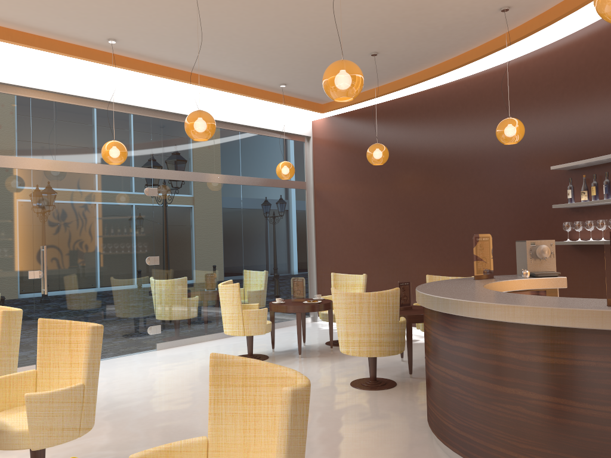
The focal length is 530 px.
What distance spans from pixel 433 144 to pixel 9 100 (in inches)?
228

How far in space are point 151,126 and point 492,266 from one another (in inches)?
206

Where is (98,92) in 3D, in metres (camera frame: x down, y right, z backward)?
(-1.83, -2.78, -7.10)

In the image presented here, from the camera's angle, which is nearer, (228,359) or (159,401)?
(228,359)

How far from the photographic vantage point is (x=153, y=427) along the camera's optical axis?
4372mm

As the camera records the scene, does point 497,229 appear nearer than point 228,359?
No

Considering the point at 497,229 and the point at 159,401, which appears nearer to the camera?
the point at 159,401

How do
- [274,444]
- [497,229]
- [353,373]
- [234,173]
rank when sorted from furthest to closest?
[234,173] > [497,229] > [353,373] > [274,444]

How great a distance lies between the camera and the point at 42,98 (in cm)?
666

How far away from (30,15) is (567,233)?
255 inches

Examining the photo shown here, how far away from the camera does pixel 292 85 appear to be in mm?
8420

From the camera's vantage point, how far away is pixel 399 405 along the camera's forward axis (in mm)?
4754

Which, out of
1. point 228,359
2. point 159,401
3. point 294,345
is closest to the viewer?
point 228,359

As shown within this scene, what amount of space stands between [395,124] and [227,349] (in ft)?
14.5

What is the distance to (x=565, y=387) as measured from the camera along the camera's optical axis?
2792 millimetres

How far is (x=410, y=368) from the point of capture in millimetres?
5675

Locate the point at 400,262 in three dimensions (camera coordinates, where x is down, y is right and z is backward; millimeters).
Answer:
(548, 1536, -8597)

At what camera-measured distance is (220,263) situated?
27.9 ft

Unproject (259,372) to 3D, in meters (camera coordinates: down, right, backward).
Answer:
(0.59, -0.19, -2.19)

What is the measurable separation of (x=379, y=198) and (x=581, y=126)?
3.52m

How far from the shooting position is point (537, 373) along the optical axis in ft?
9.50

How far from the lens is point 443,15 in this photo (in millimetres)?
5959

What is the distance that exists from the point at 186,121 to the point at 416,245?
4.60 m
